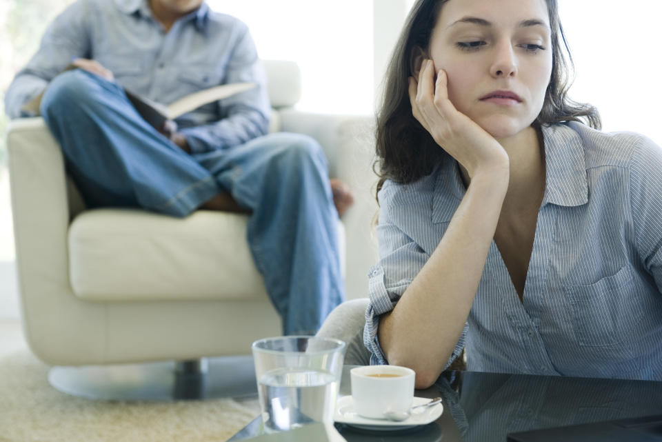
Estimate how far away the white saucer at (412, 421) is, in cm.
209.5
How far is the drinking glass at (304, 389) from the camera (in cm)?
200.4
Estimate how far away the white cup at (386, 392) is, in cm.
209.9
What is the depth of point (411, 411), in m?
2.087
